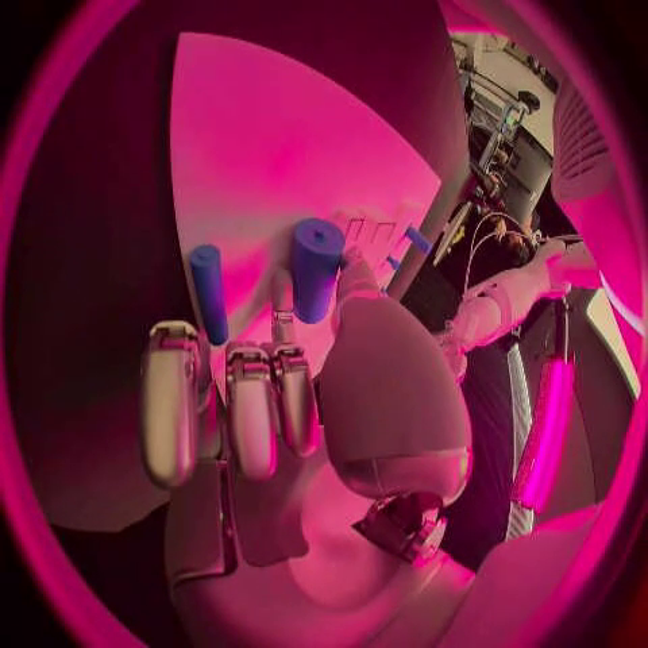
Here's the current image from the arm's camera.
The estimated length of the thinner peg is 2 inches.
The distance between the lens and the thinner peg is 3 inches.
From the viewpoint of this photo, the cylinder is 4 inches away.
